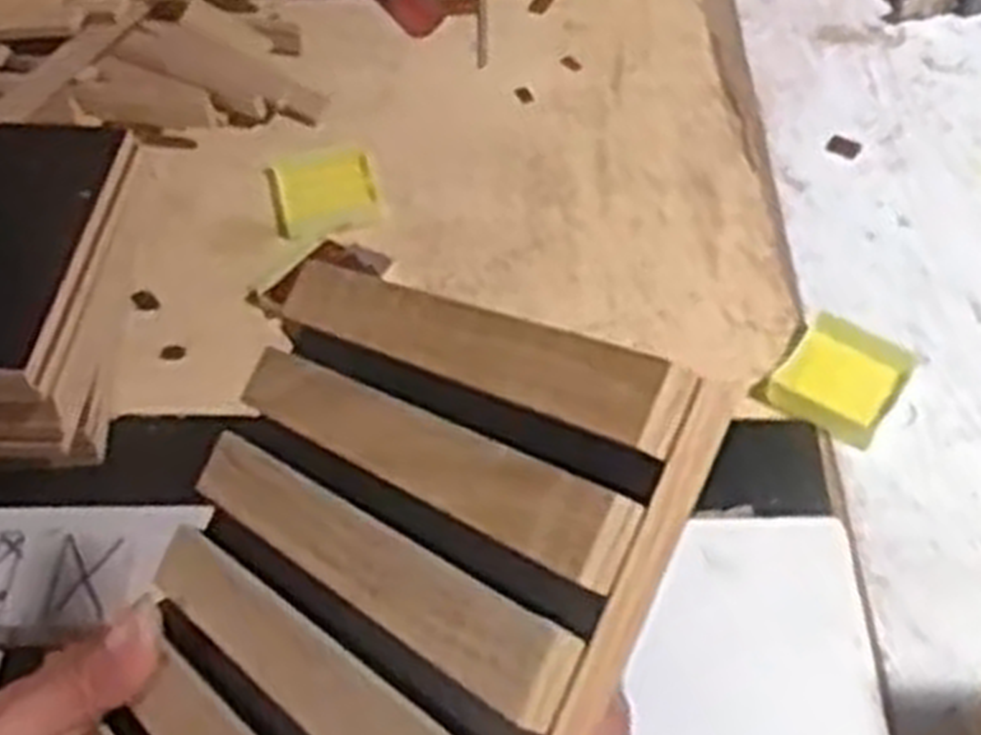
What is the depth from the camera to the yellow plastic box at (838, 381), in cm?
76.8
